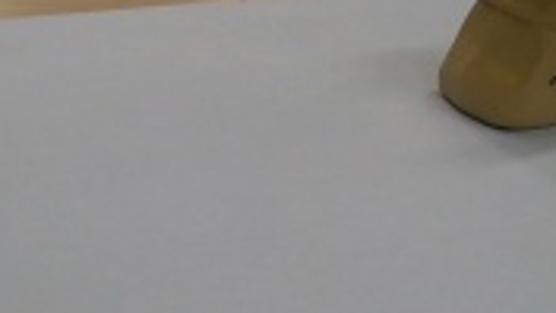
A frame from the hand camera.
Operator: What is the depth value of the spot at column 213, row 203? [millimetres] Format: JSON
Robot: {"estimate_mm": 287}
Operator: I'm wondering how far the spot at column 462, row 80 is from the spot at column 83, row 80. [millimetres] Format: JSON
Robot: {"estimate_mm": 211}
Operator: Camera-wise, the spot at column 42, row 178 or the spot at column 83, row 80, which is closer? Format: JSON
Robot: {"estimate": "spot at column 42, row 178"}
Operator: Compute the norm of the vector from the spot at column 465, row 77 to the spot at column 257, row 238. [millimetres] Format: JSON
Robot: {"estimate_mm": 190}
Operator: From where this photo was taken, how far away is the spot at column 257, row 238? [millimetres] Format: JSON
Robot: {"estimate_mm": 273}
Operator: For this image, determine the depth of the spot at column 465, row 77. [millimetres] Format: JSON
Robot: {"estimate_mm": 406}
